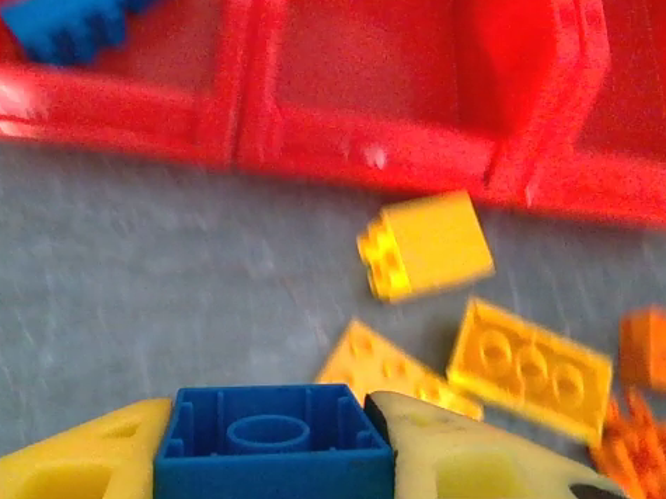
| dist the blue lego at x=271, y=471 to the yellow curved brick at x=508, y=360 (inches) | 6.7 |
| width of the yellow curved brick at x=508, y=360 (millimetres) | 35 |
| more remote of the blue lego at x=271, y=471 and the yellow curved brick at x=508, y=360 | yellow curved brick |
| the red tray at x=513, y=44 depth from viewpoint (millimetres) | 234 |
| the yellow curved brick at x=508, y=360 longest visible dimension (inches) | 2.5 |
